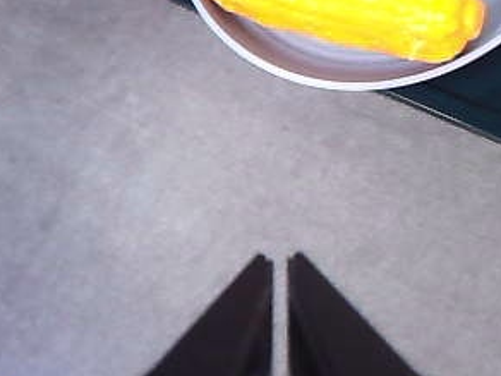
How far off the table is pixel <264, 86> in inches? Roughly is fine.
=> 0
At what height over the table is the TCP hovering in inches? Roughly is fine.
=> 9
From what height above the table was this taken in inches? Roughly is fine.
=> 14
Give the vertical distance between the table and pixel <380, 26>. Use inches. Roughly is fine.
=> 2
